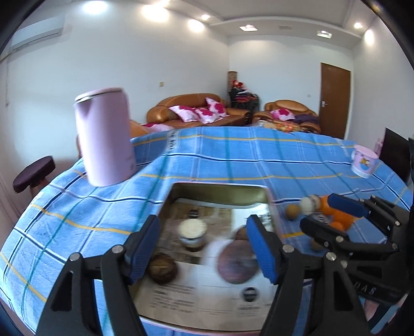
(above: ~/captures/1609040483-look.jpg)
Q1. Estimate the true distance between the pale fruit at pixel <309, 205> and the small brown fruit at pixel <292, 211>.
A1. roughly 3.7 cm

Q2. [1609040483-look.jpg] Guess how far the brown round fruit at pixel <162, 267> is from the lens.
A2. About 14.4 cm from the camera.

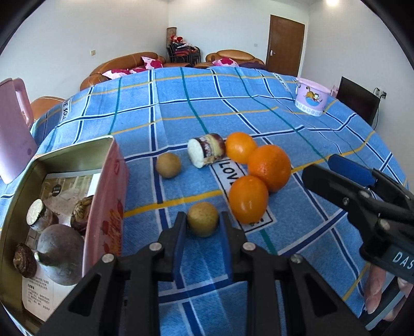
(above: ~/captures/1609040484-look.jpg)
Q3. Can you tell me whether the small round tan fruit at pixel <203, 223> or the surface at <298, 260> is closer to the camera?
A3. It looks like the surface at <298, 260> is nearer.

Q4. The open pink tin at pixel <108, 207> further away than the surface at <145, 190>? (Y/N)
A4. N.

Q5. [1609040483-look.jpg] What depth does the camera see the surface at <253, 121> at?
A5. Roughly 312.1 cm.

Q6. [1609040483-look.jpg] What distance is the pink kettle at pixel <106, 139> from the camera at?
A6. Estimated at 28.2 cm.

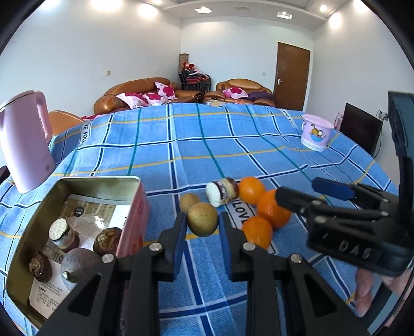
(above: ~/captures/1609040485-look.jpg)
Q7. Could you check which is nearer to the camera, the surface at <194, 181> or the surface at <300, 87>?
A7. The surface at <194, 181> is closer to the camera.

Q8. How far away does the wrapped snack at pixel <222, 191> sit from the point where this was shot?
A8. About 18.8 cm.

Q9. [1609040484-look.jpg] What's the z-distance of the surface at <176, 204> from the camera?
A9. 14.1 cm, roughly.

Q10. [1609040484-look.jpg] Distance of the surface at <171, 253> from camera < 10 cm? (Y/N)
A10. Y.

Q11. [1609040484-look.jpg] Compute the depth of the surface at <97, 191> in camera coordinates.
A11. The surface at <97, 191> sits about 9.4 cm away.

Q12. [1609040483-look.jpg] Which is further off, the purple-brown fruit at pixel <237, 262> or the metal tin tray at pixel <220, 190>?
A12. It would be the metal tin tray.

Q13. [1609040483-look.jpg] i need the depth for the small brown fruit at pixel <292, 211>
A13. 21.8 cm or so.

